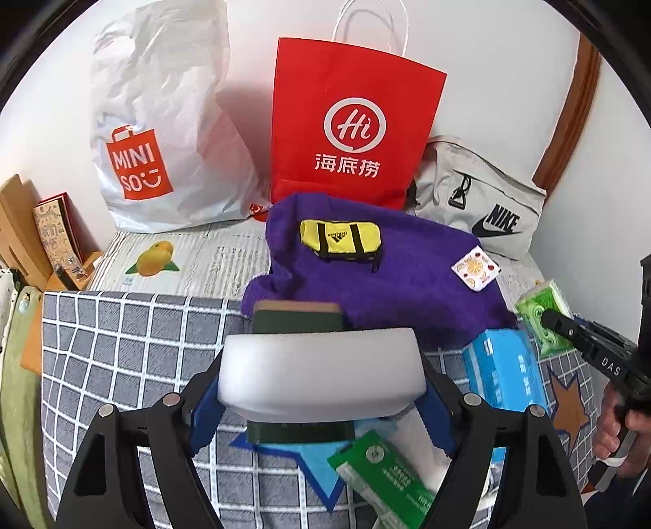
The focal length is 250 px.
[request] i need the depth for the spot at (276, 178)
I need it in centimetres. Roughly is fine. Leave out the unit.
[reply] 36
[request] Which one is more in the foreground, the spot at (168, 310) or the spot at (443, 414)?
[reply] spot at (443, 414)
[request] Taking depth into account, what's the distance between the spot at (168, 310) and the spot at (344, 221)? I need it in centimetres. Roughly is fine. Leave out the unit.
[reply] 26
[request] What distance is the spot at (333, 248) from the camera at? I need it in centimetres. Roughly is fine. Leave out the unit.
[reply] 32
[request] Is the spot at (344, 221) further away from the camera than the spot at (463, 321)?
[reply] Yes
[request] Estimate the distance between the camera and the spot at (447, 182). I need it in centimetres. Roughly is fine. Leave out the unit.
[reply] 37
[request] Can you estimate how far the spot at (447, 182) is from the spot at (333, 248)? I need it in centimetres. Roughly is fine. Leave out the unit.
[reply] 25
